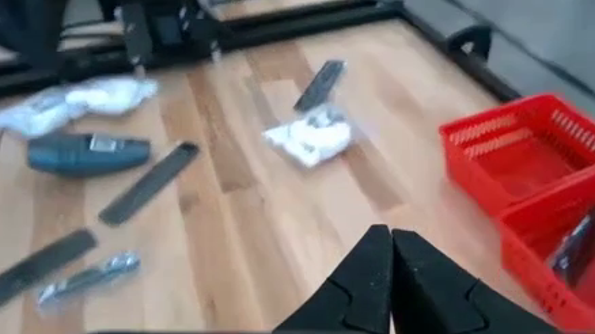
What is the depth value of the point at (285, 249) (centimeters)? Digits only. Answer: 40.7
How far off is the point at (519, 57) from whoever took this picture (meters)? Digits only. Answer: 2.353
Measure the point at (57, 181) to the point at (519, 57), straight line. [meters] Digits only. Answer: 2.466
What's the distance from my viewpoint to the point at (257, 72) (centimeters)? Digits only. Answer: 63.7
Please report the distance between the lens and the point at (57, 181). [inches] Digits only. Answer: 19.7
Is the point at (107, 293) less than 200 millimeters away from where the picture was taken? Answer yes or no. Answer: no
